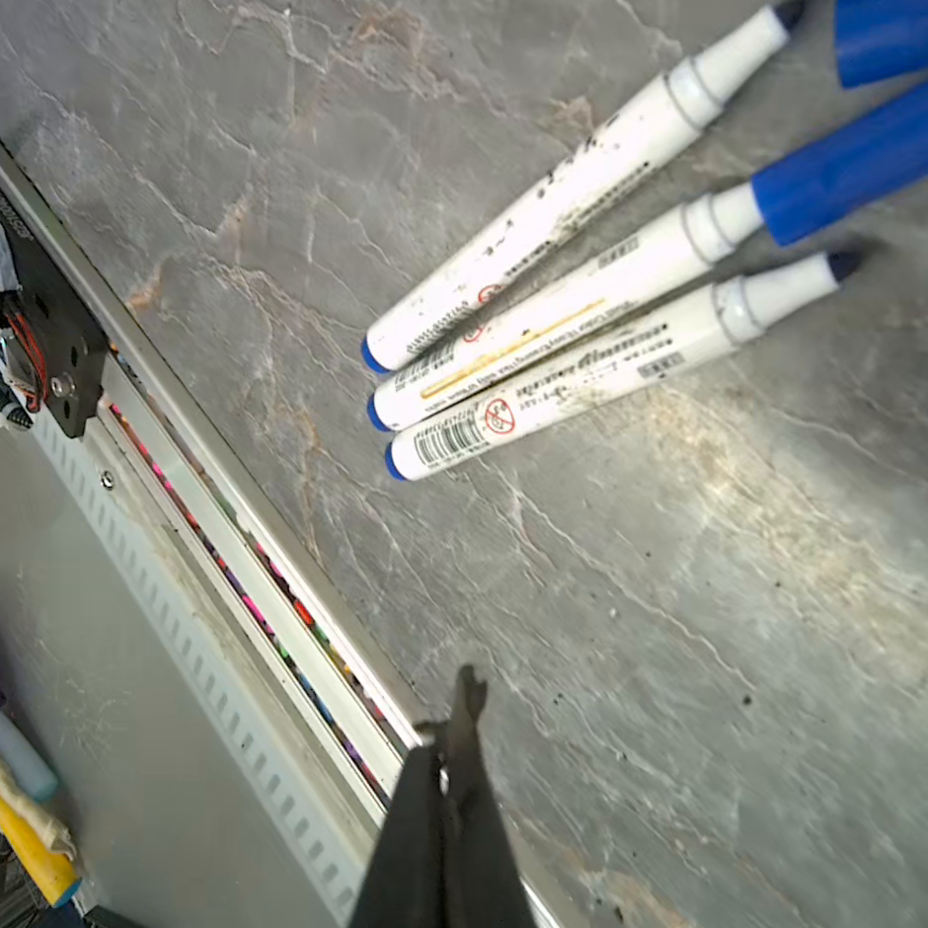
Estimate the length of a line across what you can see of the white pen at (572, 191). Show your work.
Physical size ≈ 12.2 cm
Endpoints: (363, 359), (805, 5)
Size in the image = √((805 - 363)² + (359 - 5)²) = 566 px
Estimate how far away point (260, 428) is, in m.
0.252
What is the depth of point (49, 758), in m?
0.539
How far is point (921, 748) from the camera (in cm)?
13.2
